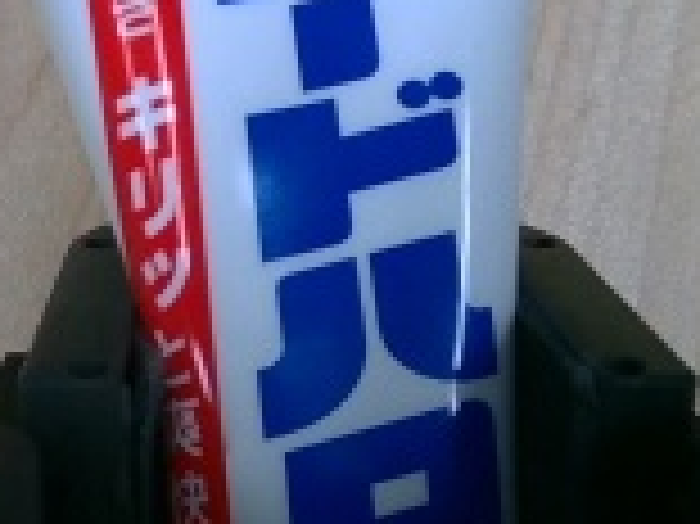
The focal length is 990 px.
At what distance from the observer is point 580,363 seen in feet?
0.25

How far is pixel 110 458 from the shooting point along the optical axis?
7.1cm

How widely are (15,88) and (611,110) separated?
0.229 feet

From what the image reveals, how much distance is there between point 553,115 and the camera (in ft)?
0.39

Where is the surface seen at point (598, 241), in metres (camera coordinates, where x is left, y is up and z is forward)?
(-0.029, 0.003, 0.122)

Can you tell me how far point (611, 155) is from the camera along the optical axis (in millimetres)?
121

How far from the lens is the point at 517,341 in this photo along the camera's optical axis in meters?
0.08

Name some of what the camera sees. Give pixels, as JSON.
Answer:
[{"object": "toothpaste tube", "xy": [300, 137]}]

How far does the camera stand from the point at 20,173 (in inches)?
4.22

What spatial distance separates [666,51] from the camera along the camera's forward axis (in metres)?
0.12

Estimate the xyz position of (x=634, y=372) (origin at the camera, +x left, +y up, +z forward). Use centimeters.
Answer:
(-2.0, -0.8, 7.5)

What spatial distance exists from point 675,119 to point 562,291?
47mm

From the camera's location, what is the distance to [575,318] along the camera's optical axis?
8.1 cm
